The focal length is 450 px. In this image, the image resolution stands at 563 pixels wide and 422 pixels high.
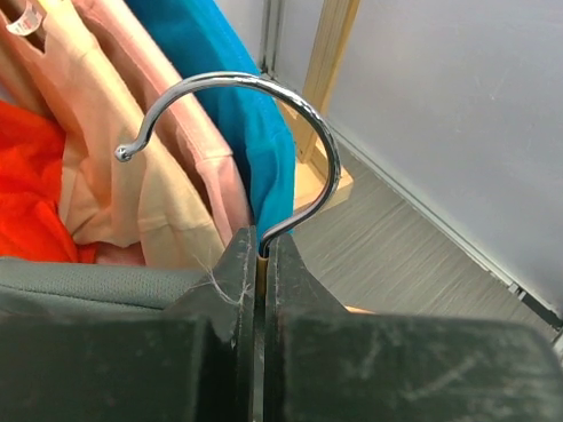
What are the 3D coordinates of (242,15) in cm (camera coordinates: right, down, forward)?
(-7.5, -37.3, 83.4)

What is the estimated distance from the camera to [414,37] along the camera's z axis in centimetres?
67.0

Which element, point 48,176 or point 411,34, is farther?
point 411,34

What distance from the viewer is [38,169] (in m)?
0.51

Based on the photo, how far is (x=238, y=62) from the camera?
268mm

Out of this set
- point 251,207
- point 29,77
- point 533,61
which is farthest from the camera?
point 533,61

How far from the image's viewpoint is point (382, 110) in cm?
79.8

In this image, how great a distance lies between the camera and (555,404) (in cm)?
3.2

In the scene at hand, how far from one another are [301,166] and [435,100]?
0.24 meters

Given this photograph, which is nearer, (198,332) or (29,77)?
(198,332)

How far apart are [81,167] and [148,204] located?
20.2cm

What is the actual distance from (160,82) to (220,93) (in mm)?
37

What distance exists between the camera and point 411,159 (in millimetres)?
810

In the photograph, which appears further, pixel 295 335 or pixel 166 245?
pixel 166 245

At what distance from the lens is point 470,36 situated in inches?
23.78

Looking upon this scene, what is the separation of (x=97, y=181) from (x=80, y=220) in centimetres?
12.7

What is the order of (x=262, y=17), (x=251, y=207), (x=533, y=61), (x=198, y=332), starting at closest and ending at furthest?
(x=198, y=332) < (x=251, y=207) < (x=533, y=61) < (x=262, y=17)

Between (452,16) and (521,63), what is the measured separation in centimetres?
11.2

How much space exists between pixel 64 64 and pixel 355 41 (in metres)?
0.59

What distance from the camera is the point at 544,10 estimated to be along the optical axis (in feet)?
1.72

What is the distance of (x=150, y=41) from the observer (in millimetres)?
266

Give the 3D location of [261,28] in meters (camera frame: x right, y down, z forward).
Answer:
(-0.041, -0.374, 0.897)

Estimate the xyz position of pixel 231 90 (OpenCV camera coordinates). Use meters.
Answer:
(-0.031, -0.074, 0.273)
